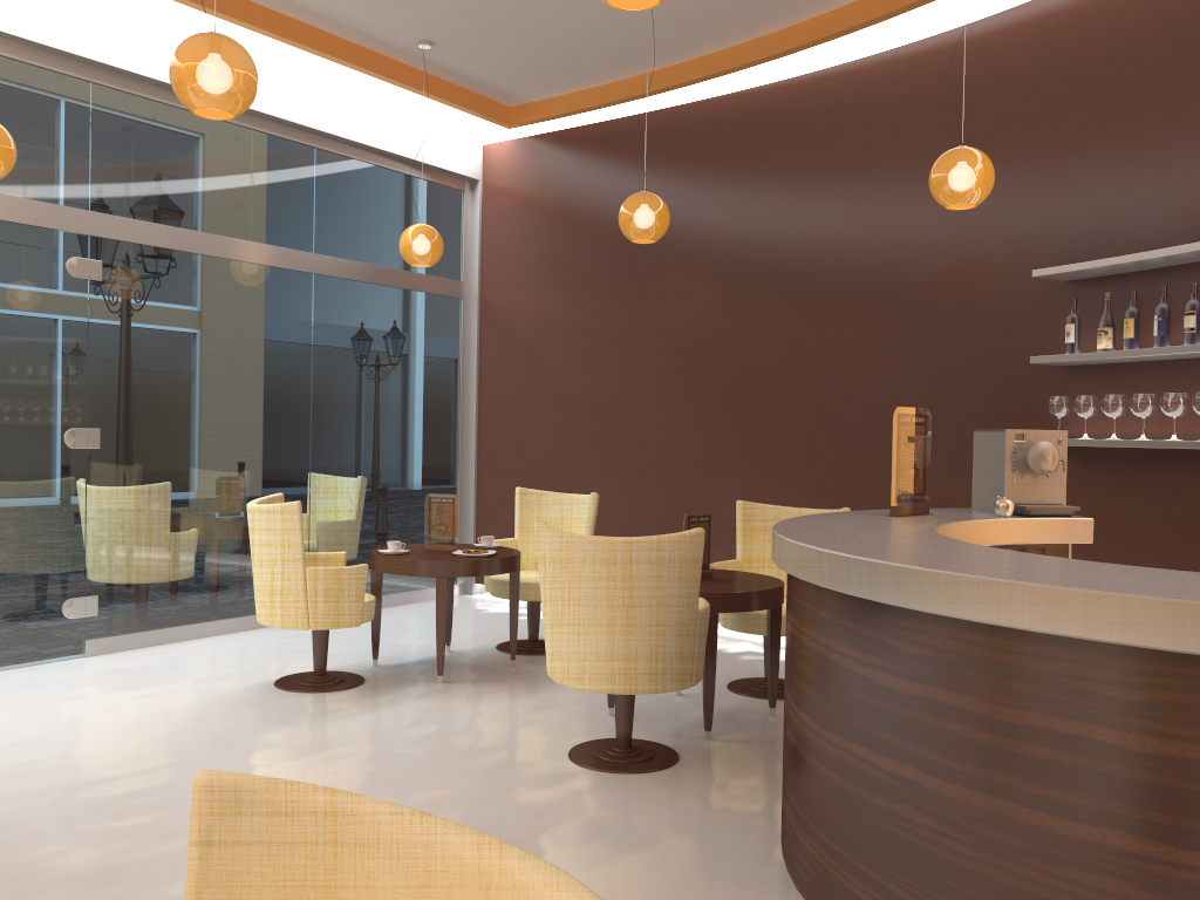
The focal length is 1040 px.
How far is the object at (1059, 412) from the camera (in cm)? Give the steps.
Edges: (1057, 395), (1057, 430)
Actual span ≈ 18.3 cm
Span in pixels = 430 - 395 = 35 px
Distance from the camera = focal length · actual span / span in pixels = 1040 · 18.3 / 35 = 543.8 cm
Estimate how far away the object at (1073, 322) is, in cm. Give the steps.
Edges: (1074, 298), (1074, 353)
Actual span ≈ 28.2 cm
Span in pixels = 353 - 298 = 55 px
Distance from the camera = focal length · actual span / span in pixels = 1040 · 28.2 / 55 = 533.2 cm
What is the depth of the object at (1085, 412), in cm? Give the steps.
Edges: (1088, 394), (1084, 439)
Actual span ≈ 22.7 cm
Span in pixels = √((1088 - 1084)² + (439 - 394)²) = 45 px
Distance from the camera = focal length · actual span / span in pixels = 1040 · 22.7 / 45 = 524.6 cm
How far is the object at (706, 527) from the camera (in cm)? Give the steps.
Edges: (704, 514), (703, 570)
Actual span ≈ 27.6 cm
Span in pixels = √((704 - 703)² + (570 - 514)²) = 56 px
Distance from the camera = focal length · actual span / span in pixels = 1040 · 27.6 / 56 = 512.6 cm
